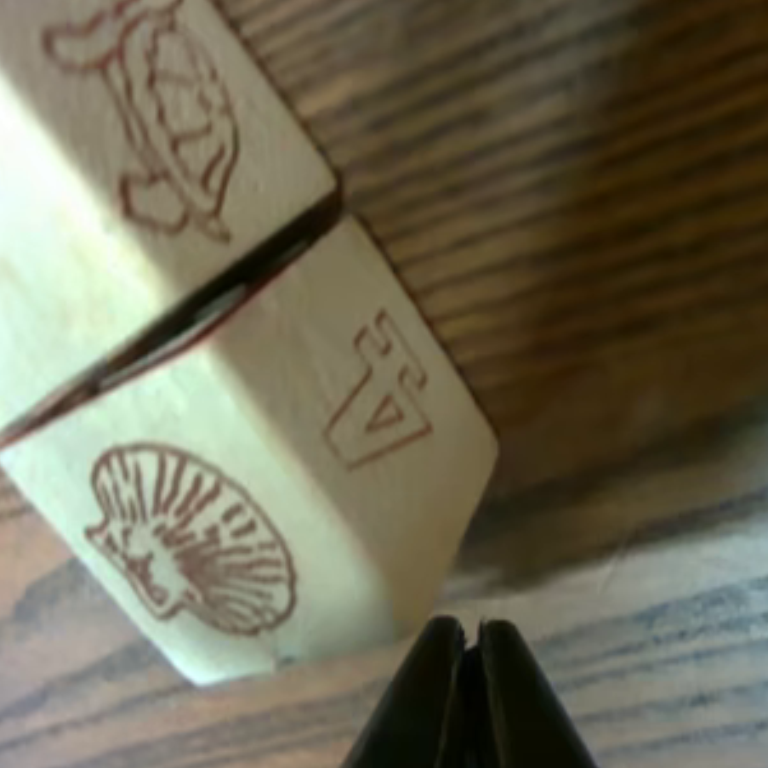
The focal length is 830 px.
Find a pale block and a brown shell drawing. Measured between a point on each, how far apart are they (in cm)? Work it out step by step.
Pale block: pixel (256, 488), depth ≈ 6.6 cm
Brown shell drawing: pixel (187, 539), depth ≈ 7.1 cm
Gap in the image plane ≈ 0.9 cm
Depth gap = 7.1 − 6.6 = 0.5 cm
Total distance = √(gap in the image plane² + depth gap²) = √(0.9² + 0.5²) = 1.0 cm
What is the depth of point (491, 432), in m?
0.09
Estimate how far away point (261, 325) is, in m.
0.07
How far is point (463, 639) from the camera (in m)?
0.09
